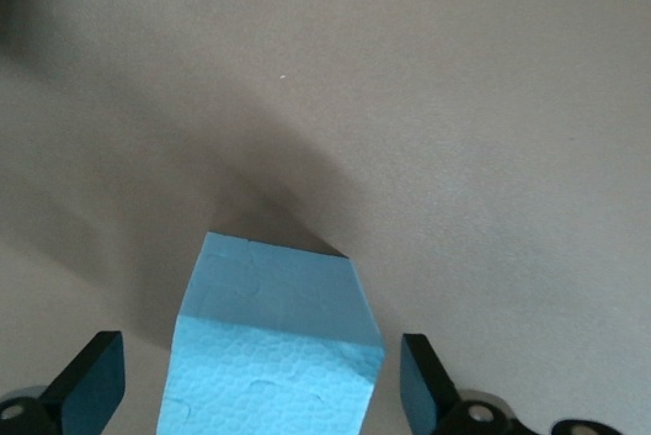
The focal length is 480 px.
From the wrist camera view, how far is the light blue block @ (278, 354) from the fingertips? Give it in cm. Answer: 3.8 centimeters, roughly.
